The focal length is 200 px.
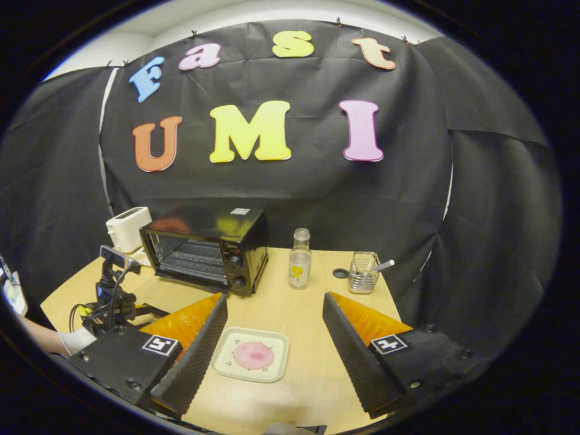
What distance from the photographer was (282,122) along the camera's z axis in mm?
688

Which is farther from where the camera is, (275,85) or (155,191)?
(155,191)

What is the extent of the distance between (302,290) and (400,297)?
0.812 metres

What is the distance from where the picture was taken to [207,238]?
1.345ft

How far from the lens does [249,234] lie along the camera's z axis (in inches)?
17.56

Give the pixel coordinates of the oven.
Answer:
(213, 244)

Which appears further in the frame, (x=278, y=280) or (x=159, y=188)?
(x=159, y=188)

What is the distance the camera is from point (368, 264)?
1.617 ft

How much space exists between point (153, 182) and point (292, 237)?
0.756m

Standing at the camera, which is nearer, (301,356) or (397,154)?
(301,356)

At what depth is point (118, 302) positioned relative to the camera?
0.204 m

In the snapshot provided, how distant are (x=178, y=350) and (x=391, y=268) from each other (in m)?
0.992

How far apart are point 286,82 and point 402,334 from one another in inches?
35.96

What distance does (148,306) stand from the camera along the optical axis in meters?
0.313

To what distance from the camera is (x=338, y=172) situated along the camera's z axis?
73.0 centimetres

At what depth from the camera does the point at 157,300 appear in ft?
1.257

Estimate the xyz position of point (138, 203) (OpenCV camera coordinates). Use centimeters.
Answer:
(-82.2, -9.7, 80.8)

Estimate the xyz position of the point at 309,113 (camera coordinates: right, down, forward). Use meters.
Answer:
(0.089, -0.472, 0.670)
